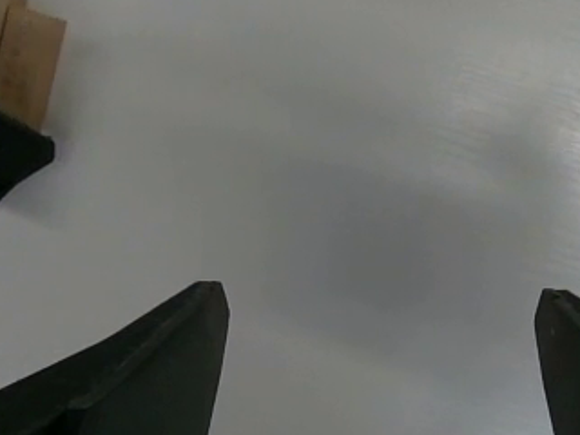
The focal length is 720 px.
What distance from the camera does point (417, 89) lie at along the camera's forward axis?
0.330m

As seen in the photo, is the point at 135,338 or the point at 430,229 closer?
the point at 135,338

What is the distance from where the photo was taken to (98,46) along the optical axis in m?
0.379

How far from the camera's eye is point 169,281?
1.247 feet

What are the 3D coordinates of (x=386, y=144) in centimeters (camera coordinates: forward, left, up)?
(33.7, -4.6, 3.5)

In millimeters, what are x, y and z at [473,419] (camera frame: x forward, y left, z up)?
(337, -89, -98)

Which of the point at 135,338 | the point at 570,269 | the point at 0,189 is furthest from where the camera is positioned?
the point at 0,189

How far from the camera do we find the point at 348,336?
35.3 centimetres

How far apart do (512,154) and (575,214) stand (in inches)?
1.57

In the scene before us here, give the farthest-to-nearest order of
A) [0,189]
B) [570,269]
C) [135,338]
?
[0,189]
[570,269]
[135,338]

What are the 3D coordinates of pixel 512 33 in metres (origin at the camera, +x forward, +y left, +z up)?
(0.313, -0.101, 0.084)

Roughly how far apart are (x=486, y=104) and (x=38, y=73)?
0.226 meters

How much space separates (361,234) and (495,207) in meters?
0.066

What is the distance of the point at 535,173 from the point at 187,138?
6.79 inches

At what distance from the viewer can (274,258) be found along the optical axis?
0.361 meters

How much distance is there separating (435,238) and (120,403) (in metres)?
0.255

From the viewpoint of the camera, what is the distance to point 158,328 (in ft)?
0.388

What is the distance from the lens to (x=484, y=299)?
330mm

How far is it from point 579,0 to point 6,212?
1.028 ft

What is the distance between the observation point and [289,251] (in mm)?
358

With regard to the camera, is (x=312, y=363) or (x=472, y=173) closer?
(x=472, y=173)

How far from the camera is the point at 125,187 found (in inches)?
15.06
